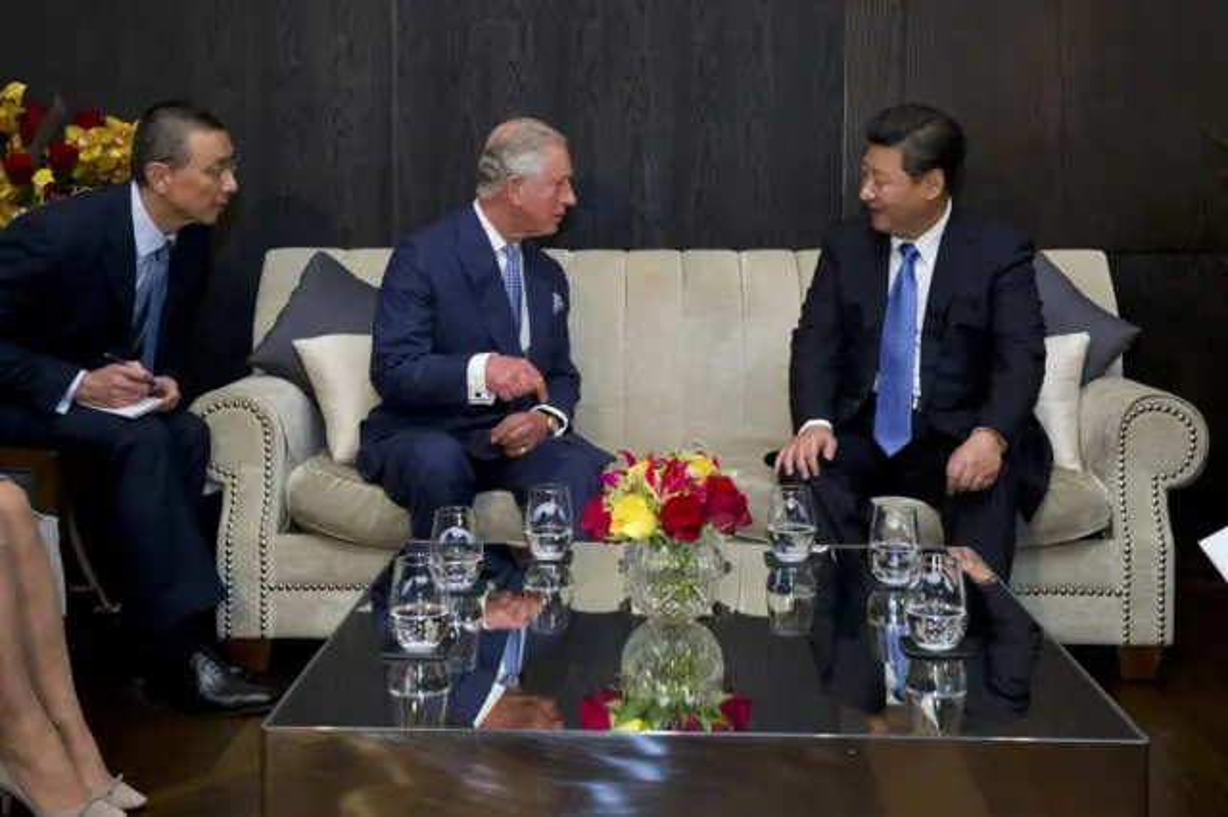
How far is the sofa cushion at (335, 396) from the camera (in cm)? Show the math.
Opposite edges: (332, 334), (348, 464)
Real size ≈ 30.5 cm
Size in pixels = sqrt((348 - 332)^2 + (464 - 334)^2) = 131 px
Focal length ≈ 1700 px
Depth = focal length * real size / size in pixels = 1700 * 30.5 / 131 = 395.8 cm
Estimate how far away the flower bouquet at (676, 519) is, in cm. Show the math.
Opposite edges: (617, 452), (746, 527)
Real size ≈ 22.5 cm
Size in pixels = sqrt((746 - 617)^2 + (527 - 452)^2) = 149 px
Depth = focal length * real size / size in pixels = 1700 * 22.5 / 149 = 256.7 cm
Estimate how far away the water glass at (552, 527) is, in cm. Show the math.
Opposite edges: (550, 483), (549, 562)
Real size ≈ 13.8 cm
Size in pixels = sqrt((550 - 549)^2 + (562 - 483)^2) = 79 px
Depth = focal length * real size / size in pixels = 1700 * 13.8 / 79 = 297.0 cm
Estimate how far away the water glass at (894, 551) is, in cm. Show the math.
Opposite edges: (896, 504), (892, 587)
Real size ≈ 14.0 cm
Size in pixels = sqrt((896 - 892)^2 + (587 - 504)^2) = 83 px
Depth = focal length * real size / size in pixels = 1700 * 14.0 / 83 = 286.7 cm
